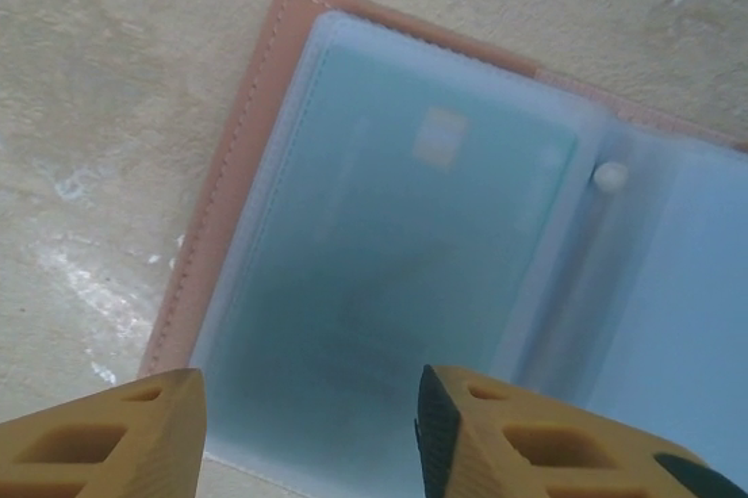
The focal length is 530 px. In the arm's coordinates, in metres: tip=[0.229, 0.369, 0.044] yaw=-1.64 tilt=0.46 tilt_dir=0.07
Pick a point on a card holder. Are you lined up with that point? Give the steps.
Card holder: pixel (227, 176)
Spot straight below the gripper: (321, 363)
Error right in the picture ~ -0.022 m
Error up in the picture ~ 0.040 m
Picture right, in the arm's axes = (cos(yaw), sin(yaw)) = (cos(-1.64), sin(-1.64)) = (-0.069, -0.998)
Picture up, in the arm's axes = (-sin(yaw), cos(yaw)) = (0.998, -0.069)
Move = error right * picture right + error up * picture up = -0.022 * (-0.069, -0.998) + 0.040 * (0.998, -0.069) = (0.041, 0.019) m
Target = tip + move = (0.229, 0.369) + (0.041, 0.019) = (0.270, 0.388) m
Length of the move = sqrt(0.041**2 + 0.019**2) = 0.045 m
Lined up (within 0.02 m)? 0.045 >= 0.02, so no
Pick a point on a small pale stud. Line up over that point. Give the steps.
Small pale stud: pixel (612, 177)
Spot straight below the gripper: (321, 363)
Error right in the picture ~ 0.060 m
Error up in the picture ~ 0.038 m
Picture right, in the arm's axes = (cos(yaw), sin(yaw)) = (cos(-1.64), sin(-1.64)) = (-0.069, -0.998)
Picture up, in the arm's axes = (-sin(yaw), cos(yaw)) = (0.998, -0.069)
Move = error right * picture right + error up * picture up = 0.060 * (-0.069, -0.998) + 0.038 * (0.998, -0.069) = (0.034, -0.063) m
Target = tip + move = (0.229, 0.369) + (0.034, -0.063) = (0.263, 0.306) m
Length of the move = sqrt(0.034**2 + (-0.063)**2) = 0.072 m
Lined up before moving (within 0.02 m)? 0.072 >= 0.02, so no
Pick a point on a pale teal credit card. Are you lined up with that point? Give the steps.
Pale teal credit card: pixel (383, 271)
Spot straight below the gripper: (321, 363)
Error right in the picture ~ 0.013 m
Error up in the picture ~ 0.020 m
Picture right, in the arm's axes = (cos(yaw), sin(yaw)) = (cos(-1.64), sin(-1.64)) = (-0.069, -0.998)
Picture up, in the arm's axes = (-sin(yaw), cos(yaw)) = (0.998, -0.069)
Move = error right * picture right + error up * picture up = 0.013 * (-0.069, -0.998) + 0.020 * (0.998, -0.069) = (0.019, -0.014) m
Target = tip + move = (0.229, 0.369) + (0.019, -0.014) = (0.248, 0.355) m
Length of the move = sqrt(0.019**2 + (-0.014)**2) = 0.024 m
Lined up (within 0.02 m)? 0.024 >= 0.02, so no
